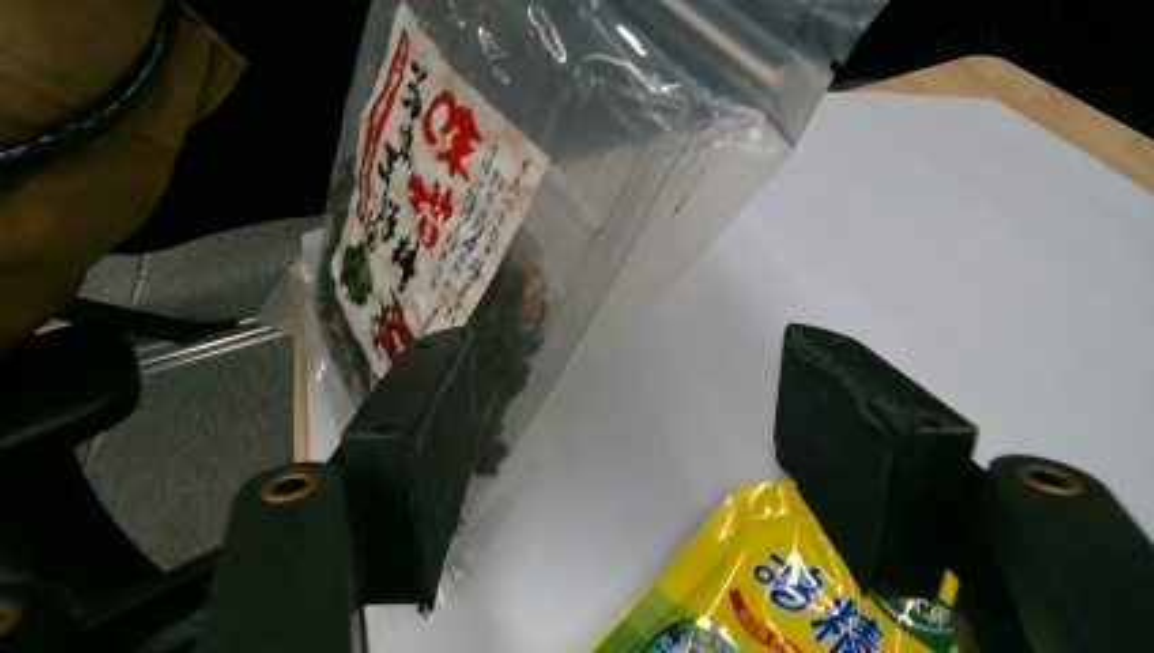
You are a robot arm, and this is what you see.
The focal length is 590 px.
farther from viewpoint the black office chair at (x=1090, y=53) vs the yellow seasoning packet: black office chair
